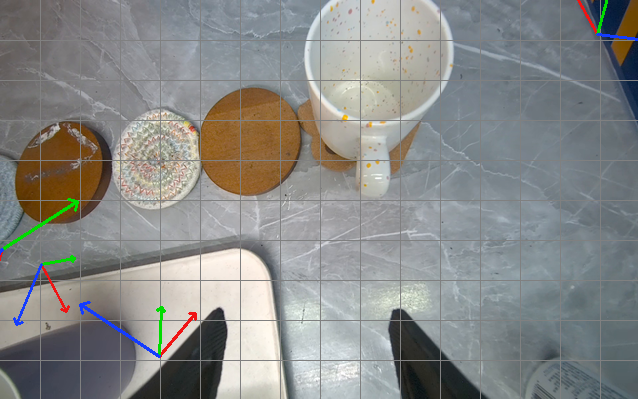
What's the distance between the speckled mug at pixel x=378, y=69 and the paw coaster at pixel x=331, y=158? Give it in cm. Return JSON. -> {"result_cm": 8.9}
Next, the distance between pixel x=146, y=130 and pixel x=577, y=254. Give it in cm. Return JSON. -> {"result_cm": 44.5}
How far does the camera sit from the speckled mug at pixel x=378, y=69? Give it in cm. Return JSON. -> {"result_cm": 20.9}
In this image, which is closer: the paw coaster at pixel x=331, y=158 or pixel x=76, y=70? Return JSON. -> {"result": "paw coaster at pixel x=331, y=158"}
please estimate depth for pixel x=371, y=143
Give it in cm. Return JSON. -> {"result_cm": 14.2}
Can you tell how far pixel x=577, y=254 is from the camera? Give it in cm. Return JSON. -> {"result_cm": 20.1}
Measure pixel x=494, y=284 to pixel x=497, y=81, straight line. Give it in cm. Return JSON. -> {"result_cm": 18.7}
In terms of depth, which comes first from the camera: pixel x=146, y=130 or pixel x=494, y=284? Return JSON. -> {"result": "pixel x=494, y=284"}
